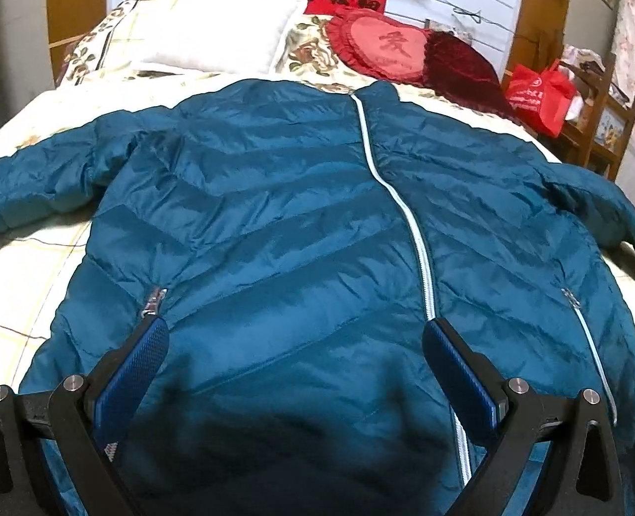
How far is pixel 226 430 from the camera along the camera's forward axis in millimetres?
120

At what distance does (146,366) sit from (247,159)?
8.63 inches

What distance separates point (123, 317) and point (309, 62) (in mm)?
970

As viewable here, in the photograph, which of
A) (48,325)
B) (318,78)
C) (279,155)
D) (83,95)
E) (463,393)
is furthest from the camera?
(318,78)

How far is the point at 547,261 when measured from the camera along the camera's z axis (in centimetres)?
24.6

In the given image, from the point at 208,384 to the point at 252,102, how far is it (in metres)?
0.333

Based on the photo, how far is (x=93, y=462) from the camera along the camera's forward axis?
3.8cm

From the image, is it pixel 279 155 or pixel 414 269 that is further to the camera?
pixel 279 155

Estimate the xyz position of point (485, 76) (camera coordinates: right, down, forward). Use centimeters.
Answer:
(75.2, -76.3, 100.7)

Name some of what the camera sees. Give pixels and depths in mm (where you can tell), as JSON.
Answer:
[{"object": "wooden shelf", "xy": [597, 121]}, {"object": "white pillow", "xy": [220, 27], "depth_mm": 606}, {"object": "central zipper", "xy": [404, 210], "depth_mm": 244}, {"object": "dark red cushion", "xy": [457, 66], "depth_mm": 962}, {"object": "red bag", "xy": [539, 96], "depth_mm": 894}, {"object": "teal quilted puffer jacket", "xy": [279, 221], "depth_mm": 222}]

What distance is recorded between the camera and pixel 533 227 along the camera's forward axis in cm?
28.4

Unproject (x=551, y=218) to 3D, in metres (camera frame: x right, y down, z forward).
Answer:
(0.288, -0.042, 0.292)

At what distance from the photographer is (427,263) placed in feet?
0.675

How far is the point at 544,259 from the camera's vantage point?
0.809ft

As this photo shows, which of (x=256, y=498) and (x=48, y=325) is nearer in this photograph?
(x=256, y=498)

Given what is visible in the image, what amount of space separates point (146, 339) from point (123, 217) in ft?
0.474

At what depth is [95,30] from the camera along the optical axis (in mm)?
571

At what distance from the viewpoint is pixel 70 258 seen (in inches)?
7.85
